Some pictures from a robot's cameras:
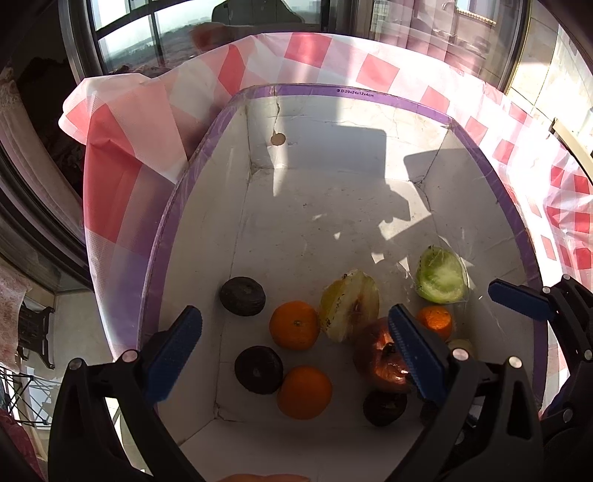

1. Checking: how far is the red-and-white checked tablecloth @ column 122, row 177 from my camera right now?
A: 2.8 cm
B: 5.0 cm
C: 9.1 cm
C
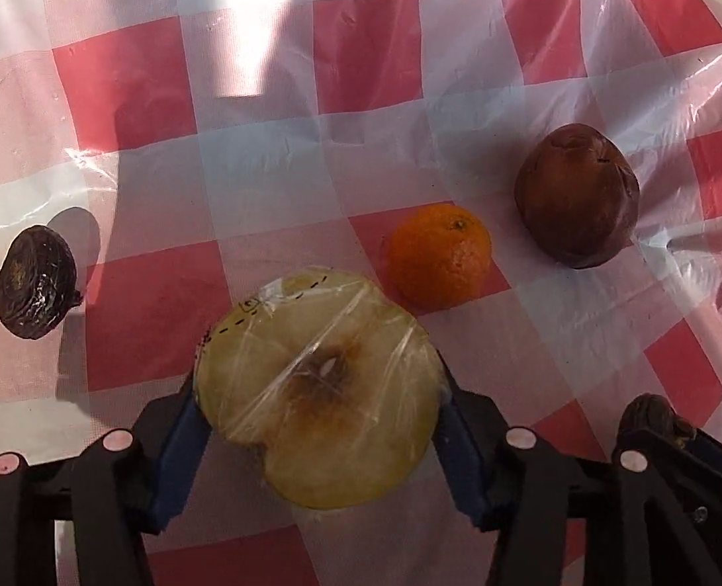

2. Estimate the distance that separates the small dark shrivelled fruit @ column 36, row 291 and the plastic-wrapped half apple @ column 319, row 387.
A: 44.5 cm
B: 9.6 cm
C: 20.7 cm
B
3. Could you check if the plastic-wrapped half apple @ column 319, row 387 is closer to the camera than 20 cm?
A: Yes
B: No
A
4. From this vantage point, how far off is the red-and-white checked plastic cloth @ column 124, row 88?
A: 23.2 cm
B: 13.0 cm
B
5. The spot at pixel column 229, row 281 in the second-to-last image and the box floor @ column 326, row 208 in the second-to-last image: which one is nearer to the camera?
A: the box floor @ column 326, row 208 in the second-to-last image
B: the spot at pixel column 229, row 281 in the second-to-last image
B
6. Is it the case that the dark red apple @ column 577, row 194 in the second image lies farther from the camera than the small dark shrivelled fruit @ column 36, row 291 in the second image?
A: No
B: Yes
B
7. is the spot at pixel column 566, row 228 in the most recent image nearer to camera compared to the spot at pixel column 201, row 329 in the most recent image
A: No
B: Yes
A
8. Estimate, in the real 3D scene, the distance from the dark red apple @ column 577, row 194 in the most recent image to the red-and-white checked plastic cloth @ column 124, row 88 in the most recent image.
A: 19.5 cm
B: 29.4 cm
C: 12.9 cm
A
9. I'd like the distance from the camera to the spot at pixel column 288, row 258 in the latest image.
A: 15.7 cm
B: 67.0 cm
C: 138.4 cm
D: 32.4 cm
A
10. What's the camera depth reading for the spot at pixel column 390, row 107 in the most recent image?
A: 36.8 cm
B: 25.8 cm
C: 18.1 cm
C
